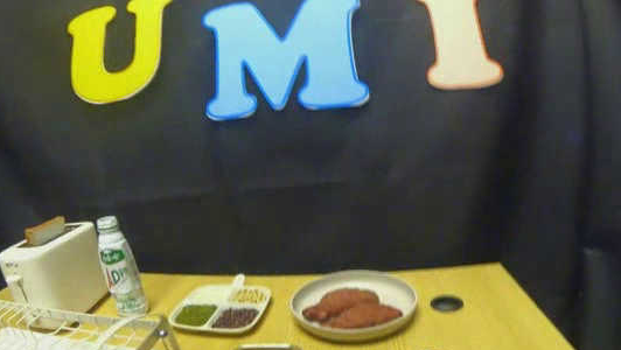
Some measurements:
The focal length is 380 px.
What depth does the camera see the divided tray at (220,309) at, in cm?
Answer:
approx. 58.2 cm
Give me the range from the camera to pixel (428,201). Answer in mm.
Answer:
approx. 759 mm
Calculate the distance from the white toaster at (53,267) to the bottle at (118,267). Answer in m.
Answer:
approx. 0.123 m
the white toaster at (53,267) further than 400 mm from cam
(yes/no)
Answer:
yes
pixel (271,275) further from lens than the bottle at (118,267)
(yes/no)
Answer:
yes
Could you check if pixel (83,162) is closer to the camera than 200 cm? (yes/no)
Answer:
yes
